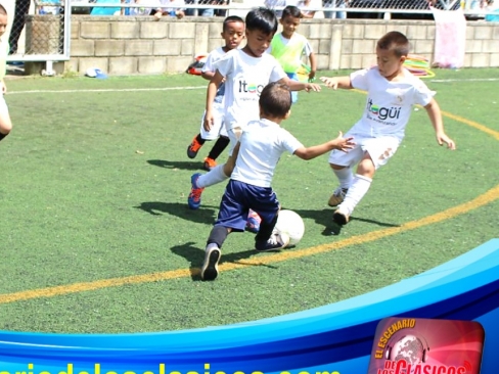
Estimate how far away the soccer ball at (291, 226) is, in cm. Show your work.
Opposite edges: (288, 209), (288, 246)
Physical size ≈ 24.5 cm
Size in pixels = 246 - 209 = 37 px
Focal length ≈ 910 px
Distance = focal length · physical size / size in pixels = 910 · 24.5 / 37 = 602.6 cm
